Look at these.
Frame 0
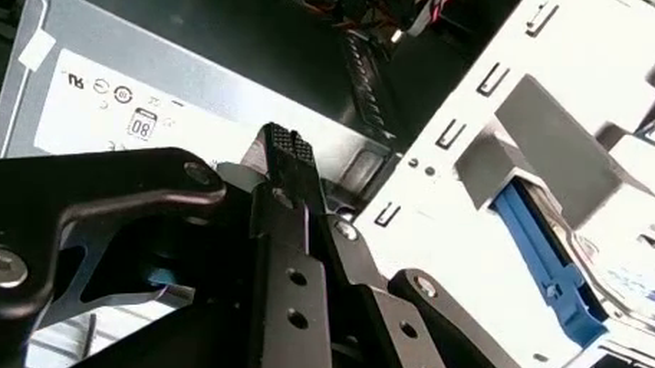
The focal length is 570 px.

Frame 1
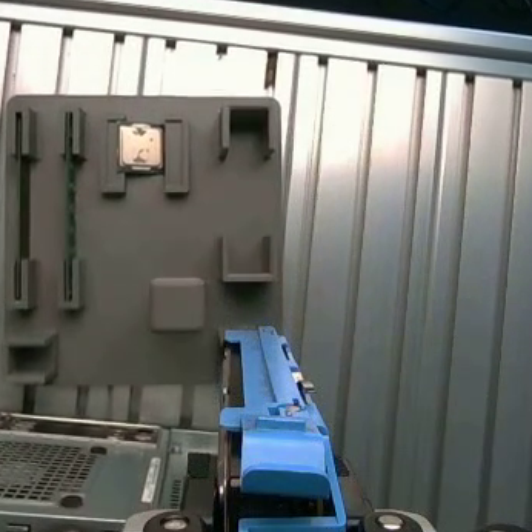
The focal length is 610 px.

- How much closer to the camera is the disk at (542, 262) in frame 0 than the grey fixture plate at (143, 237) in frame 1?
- 154 mm
